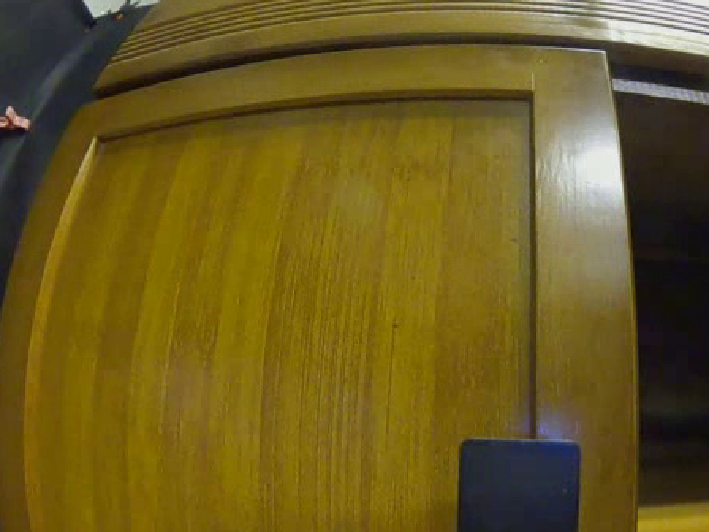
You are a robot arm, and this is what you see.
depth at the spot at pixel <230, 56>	10 in.
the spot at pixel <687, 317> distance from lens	18 in.
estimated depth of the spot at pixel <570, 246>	7 in.
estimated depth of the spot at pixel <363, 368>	7 in.
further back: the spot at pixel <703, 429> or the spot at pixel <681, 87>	The spot at pixel <703, 429>.
